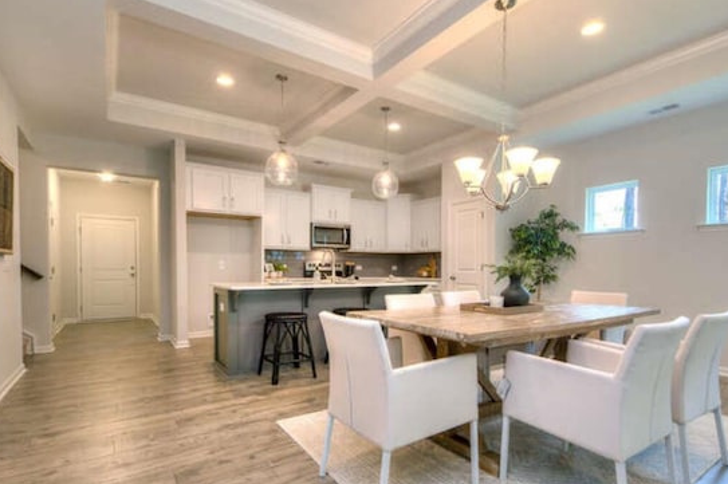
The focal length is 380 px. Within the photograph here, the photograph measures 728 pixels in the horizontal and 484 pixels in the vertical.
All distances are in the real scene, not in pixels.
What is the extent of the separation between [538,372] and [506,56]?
9.73 ft

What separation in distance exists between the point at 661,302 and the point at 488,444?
10.5ft

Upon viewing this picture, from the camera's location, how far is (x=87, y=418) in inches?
108

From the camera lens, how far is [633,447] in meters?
1.56

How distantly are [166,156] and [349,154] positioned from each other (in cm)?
267

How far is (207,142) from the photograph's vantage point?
5.12 m

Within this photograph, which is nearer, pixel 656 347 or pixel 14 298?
pixel 656 347

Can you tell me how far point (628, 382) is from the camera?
1.53m

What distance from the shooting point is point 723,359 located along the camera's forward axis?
3841 mm

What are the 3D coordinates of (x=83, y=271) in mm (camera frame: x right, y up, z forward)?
(-5477, -588, 7497)

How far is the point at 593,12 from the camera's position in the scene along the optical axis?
294cm

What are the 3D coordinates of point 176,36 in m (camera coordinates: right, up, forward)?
(-1.55, 1.69, 3.24)

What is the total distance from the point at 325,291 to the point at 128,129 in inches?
120

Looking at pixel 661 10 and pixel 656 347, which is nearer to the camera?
pixel 656 347

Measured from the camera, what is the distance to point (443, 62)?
12.2ft

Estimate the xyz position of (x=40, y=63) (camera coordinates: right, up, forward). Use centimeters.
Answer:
(-261, 143, 317)

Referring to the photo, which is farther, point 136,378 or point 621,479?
point 136,378

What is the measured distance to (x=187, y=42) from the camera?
131 inches

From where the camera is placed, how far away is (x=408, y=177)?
23.4 ft

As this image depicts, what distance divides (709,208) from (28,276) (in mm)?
7880

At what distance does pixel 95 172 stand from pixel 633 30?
19.9 ft

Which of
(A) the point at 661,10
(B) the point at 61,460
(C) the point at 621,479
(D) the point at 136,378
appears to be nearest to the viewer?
(C) the point at 621,479

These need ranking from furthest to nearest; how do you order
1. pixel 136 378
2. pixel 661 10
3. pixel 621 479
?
pixel 136 378 > pixel 661 10 > pixel 621 479
